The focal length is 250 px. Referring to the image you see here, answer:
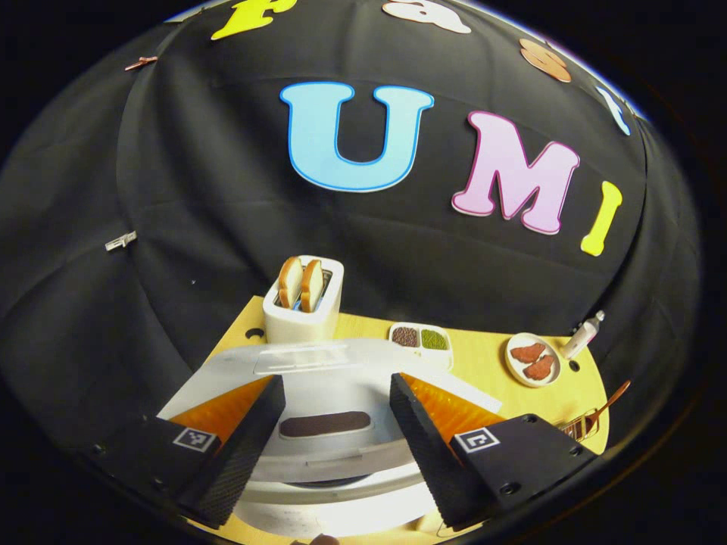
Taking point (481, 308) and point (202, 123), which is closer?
point (202, 123)

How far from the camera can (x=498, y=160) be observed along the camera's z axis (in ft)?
1.495

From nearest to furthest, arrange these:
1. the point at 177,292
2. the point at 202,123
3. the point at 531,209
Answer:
1. the point at 202,123
2. the point at 531,209
3. the point at 177,292

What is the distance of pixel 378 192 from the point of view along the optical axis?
1.764 ft

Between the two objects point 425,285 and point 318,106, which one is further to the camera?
point 425,285

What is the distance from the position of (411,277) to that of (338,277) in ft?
0.724

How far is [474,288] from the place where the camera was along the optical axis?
2.138ft

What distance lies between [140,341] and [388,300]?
0.846 m

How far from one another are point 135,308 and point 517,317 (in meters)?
1.262

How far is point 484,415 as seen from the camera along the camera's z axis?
0.297 ft

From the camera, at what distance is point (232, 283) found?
0.665m

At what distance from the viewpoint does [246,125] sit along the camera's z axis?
1.435 feet

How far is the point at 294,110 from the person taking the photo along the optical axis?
16.75 inches

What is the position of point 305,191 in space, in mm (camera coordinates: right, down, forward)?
(-135, -224, 540)

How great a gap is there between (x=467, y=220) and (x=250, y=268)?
24.16 inches

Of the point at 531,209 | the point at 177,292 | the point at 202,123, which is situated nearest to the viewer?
the point at 202,123

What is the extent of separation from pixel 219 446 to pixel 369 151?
58.2 cm

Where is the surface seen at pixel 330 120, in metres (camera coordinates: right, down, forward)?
(-0.061, -0.393, 0.446)

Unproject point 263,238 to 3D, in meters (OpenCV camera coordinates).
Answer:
(-0.263, -0.103, 0.595)

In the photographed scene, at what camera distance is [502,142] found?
429 mm

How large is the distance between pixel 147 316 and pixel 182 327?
5.91 inches

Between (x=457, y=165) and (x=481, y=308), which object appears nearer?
(x=457, y=165)

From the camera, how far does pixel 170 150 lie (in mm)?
414
